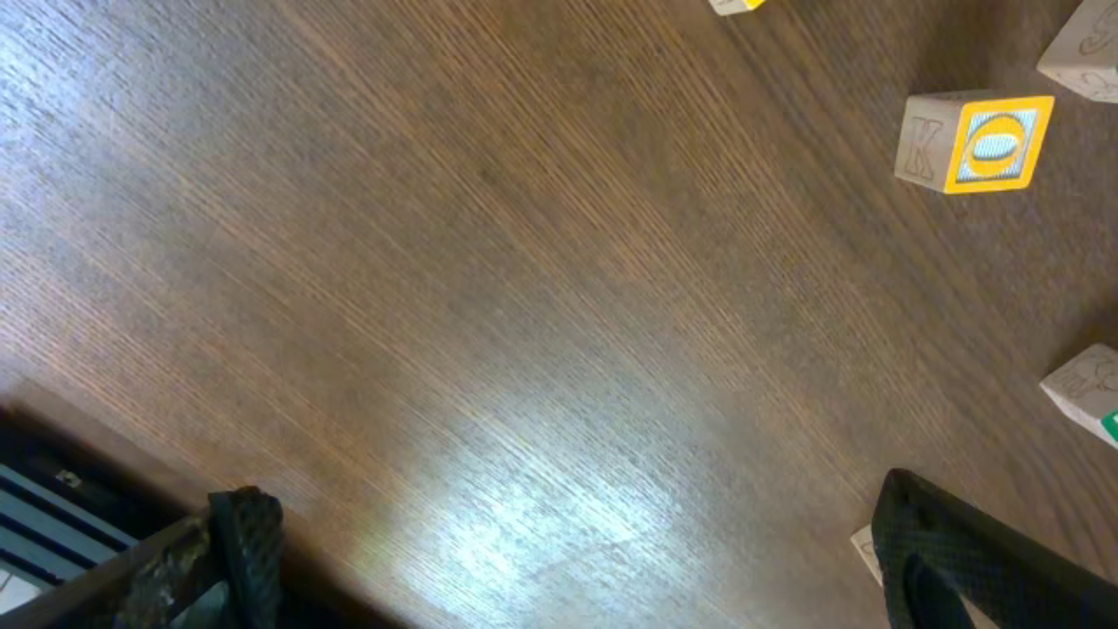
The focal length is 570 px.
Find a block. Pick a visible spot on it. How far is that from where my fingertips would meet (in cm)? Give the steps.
Where the fingertips would meet: at (554, 516), depth ~ 9.5 cm
Block: at (972, 131), depth ~ 18.7 cm
Ahead = object depth - fingertip depth = 18.7 - 9.5 = 9.2 cm
Right of the fingertips ~ 13.8 cm
Down from the fingertips ~ -9.5 cm
Straight-line distance = sqrt(ahead**2 + right**2 + down**2) = sqrt(9.2**2 + 13.8**2 + (-9.5)**2) = 19.1 cm
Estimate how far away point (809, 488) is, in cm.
29.0
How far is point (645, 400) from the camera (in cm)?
26.3
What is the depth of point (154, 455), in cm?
26.5
